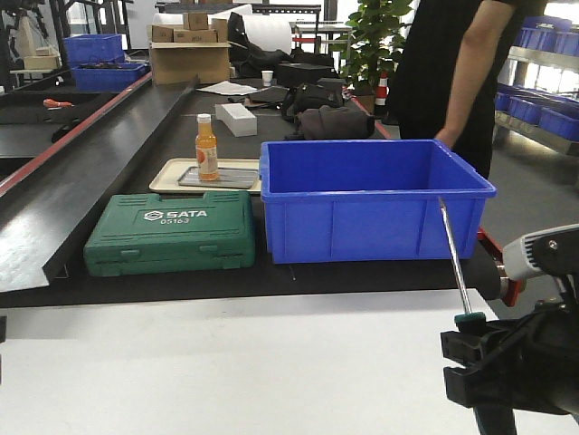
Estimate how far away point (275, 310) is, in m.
0.900
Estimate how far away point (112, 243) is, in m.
0.927
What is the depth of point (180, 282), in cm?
93.9
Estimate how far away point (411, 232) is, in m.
0.946
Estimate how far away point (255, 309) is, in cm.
90.1
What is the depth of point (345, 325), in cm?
85.9
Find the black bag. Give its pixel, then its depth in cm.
(322, 92), 214.9 cm
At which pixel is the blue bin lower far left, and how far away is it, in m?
(90, 78), 3.269 m
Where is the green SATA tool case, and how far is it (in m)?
(136, 233), 0.953 m
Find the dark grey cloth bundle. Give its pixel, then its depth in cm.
(326, 121), 160.9 cm
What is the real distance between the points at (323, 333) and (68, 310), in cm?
51.6
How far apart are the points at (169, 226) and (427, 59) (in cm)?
103.7
